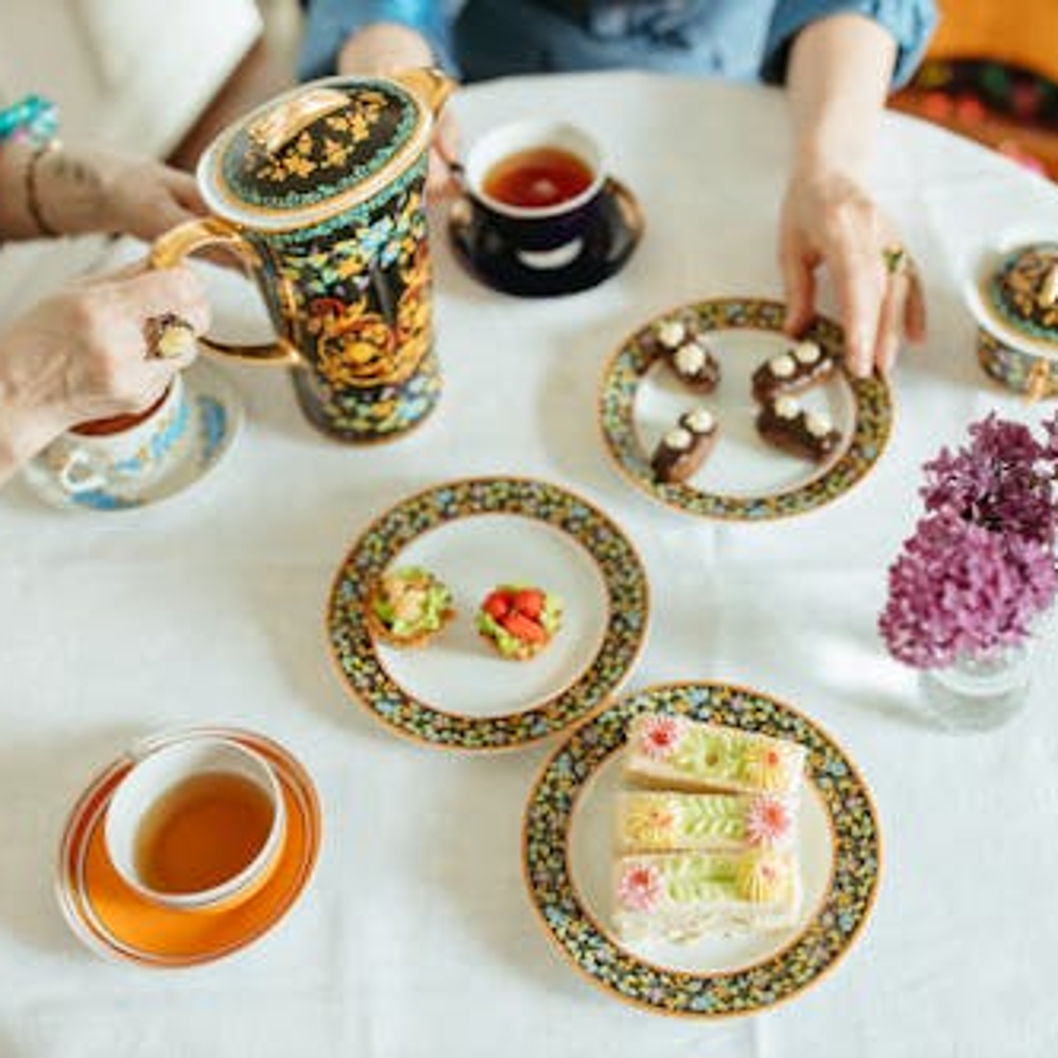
The camera is separated from the ornate teapot by 100.3 centimetres.
The range from the camera to the decorative plate with floral rim located at x=703, y=961 is 98.2 centimetres.
From the image, the width of the decorative plate with floral rim located at x=703, y=961 is estimated at 18.3 centimetres.
Seen from the camera, the saucer under white cup located at x=166, y=449 lies at a depth of 115.0 centimetres.
Tip to tip, the saucer under white cup located at x=166, y=449 measures about 13.0 centimetres.
The real-world length of the teapot lid comes to approximately 12.8 centimetres.
The width of the ornate teapot is 18.7 centimetres.
